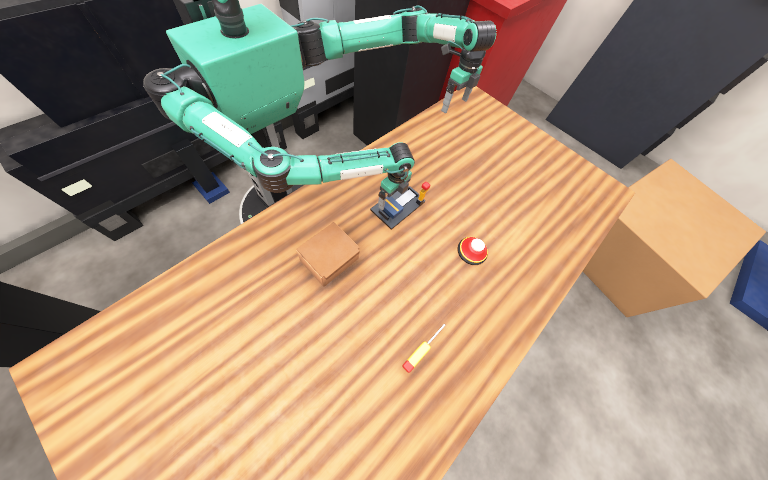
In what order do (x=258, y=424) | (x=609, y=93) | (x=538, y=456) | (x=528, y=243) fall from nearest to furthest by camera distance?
(x=258, y=424)
(x=528, y=243)
(x=538, y=456)
(x=609, y=93)

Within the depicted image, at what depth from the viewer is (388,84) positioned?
1817 mm

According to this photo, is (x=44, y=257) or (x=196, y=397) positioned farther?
(x=44, y=257)

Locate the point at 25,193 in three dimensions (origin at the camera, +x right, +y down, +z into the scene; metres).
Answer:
(-1.989, -0.258, 1.545)

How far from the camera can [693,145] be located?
248.9 cm

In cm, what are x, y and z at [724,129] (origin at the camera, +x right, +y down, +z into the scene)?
(281.3, -91.3, 230.1)

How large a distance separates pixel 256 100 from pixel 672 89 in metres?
2.93

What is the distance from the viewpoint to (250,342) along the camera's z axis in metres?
0.83

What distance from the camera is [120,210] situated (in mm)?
1678

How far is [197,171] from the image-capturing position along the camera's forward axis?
1809 millimetres

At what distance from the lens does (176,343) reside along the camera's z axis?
0.81m

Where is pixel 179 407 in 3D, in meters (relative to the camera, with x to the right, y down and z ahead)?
(-0.546, 0.447, 0.744)

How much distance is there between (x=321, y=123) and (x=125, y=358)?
220.0 centimetres

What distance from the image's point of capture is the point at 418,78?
5.931ft

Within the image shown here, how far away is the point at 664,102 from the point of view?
2172mm

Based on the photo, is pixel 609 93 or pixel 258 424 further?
pixel 609 93

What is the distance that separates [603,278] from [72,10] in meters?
3.12

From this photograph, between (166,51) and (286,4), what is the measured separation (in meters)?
0.82

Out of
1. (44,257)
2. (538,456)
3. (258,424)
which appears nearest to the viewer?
(258,424)

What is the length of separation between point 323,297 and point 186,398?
1.457 feet

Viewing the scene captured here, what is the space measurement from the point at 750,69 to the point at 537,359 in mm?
2357

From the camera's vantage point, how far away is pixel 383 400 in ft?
2.64

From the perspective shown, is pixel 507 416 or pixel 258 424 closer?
pixel 258 424
